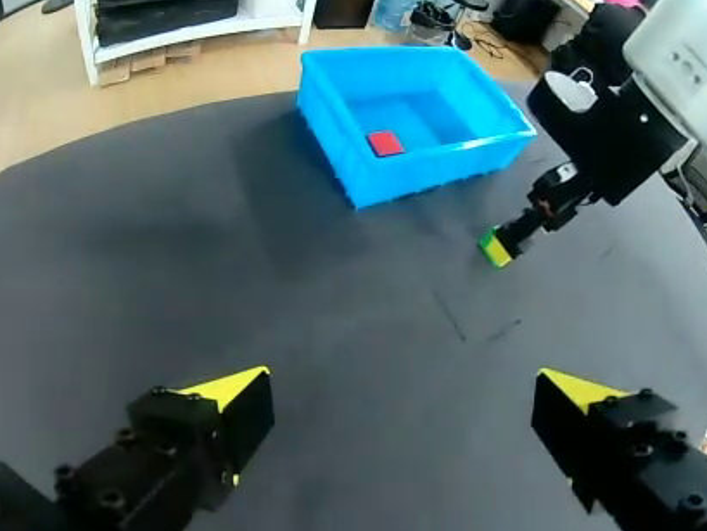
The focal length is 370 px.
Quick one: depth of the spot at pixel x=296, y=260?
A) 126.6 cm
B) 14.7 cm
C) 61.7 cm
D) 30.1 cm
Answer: D)
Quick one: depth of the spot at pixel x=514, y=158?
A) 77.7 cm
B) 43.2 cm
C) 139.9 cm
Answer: B)
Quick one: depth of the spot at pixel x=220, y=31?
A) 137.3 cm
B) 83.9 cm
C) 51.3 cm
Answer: A)
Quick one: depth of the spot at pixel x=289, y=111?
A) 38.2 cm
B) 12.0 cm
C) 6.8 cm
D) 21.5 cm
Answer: A)
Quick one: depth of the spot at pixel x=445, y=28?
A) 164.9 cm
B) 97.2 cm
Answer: A)
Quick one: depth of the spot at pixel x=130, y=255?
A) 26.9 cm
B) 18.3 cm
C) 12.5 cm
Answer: A)
